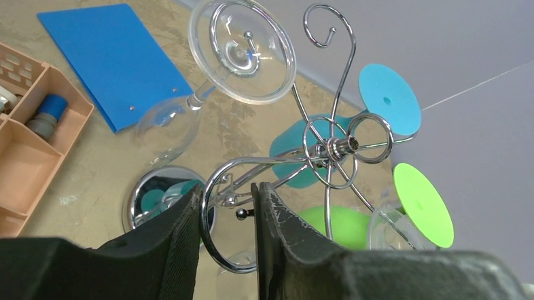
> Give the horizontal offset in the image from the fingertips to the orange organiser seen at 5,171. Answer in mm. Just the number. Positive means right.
-286
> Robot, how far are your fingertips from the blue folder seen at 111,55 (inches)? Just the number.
17.5
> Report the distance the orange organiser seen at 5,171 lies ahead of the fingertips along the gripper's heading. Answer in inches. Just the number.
4.9
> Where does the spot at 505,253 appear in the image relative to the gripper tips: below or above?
below
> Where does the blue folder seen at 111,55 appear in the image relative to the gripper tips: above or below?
above
